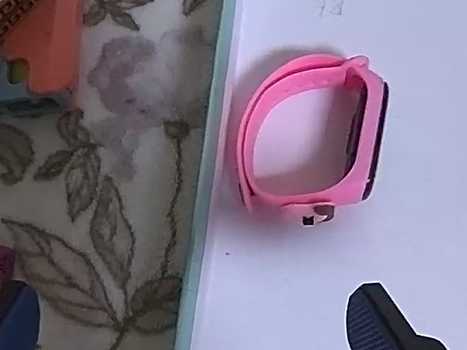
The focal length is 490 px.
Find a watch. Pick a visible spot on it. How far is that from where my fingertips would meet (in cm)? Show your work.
Where the fingertips would meet: at (194, 289), depth ~ 12.9 cm
Watch: at (302, 74), depth ~ 17.2 cm
Ahead = object depth - fingertip depth = 17.2 - 12.9 = 4.3 cm
Right of the fingertips ~ 4.0 cm
Down from the fingertips ~ -6.6 cm
Distance = sqrt(ahead**2 + right**2 + down**2) = sqrt(4.3**2 + 4.0**2 + (-6.6)**2) = 8.8 cm
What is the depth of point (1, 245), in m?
0.185
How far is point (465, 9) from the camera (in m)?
0.189
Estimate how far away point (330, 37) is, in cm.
19.2
